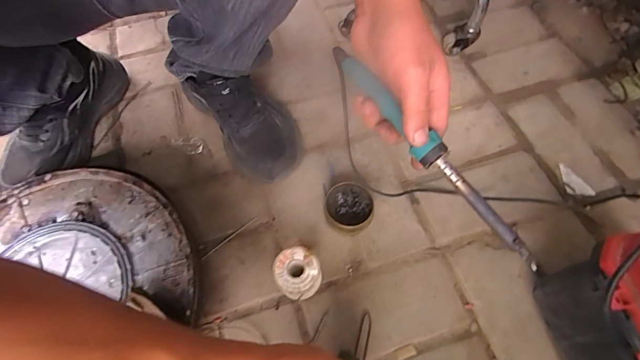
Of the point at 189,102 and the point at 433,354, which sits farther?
the point at 189,102

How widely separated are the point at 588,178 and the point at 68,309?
617 mm

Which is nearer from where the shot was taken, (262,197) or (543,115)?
(262,197)

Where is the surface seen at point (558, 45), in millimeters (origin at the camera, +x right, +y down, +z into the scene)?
(435, -244, 606)

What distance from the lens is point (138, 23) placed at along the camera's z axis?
659 millimetres

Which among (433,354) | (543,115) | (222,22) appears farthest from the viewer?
(543,115)

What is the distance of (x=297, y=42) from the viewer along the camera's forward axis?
2.050ft

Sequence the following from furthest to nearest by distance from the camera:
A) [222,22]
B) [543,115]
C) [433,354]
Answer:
[543,115] > [433,354] > [222,22]

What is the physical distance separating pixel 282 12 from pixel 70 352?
0.295 m

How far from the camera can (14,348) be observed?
0.529 ft

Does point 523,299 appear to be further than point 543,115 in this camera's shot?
No

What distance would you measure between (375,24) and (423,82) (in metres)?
0.062

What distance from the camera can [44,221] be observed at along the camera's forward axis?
410mm

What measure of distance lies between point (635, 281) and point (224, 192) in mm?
459

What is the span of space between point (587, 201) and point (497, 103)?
19.9 cm

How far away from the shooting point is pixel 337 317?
405 mm

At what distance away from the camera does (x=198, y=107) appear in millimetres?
557

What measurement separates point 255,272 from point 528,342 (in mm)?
333

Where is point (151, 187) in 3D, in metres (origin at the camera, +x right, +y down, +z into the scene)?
(-0.207, 0.009, 0.410)

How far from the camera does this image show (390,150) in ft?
1.665

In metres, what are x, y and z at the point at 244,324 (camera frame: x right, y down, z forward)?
(-0.093, 0.177, 0.409)

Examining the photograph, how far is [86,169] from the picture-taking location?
1.400ft

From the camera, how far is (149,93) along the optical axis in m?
0.575
